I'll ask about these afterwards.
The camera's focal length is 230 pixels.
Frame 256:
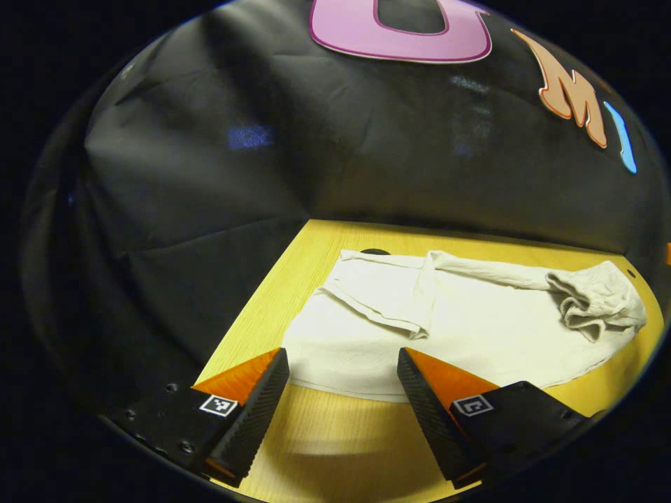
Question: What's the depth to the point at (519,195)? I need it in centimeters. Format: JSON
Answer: {"result_cm": 29.9}

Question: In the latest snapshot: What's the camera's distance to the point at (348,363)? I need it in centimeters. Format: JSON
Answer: {"result_cm": 17.2}

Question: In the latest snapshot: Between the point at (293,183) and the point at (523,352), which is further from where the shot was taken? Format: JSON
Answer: {"result": "point at (293,183)"}

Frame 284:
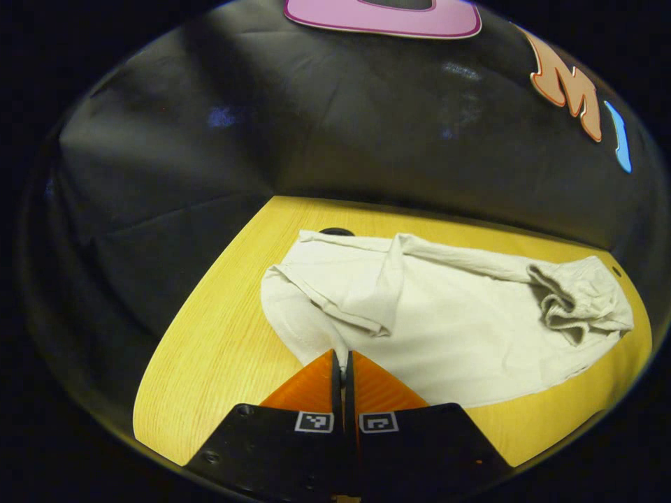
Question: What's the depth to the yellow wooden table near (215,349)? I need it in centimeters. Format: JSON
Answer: {"result_cm": 16.0}

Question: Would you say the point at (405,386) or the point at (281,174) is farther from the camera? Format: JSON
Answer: {"result": "point at (281,174)"}

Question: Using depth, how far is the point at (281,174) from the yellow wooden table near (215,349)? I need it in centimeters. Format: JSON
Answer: {"result_cm": 30.9}

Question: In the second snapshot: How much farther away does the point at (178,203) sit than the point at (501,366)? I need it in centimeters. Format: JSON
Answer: {"result_cm": 17.2}

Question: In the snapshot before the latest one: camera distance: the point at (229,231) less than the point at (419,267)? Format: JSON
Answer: {"result": false}

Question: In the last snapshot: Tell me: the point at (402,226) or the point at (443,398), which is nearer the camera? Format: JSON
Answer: {"result": "point at (443,398)"}

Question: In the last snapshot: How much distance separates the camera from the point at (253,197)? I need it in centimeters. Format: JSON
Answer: {"result_cm": 37.7}

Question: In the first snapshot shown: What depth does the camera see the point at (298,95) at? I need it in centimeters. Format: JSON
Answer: {"result_cm": 25.7}

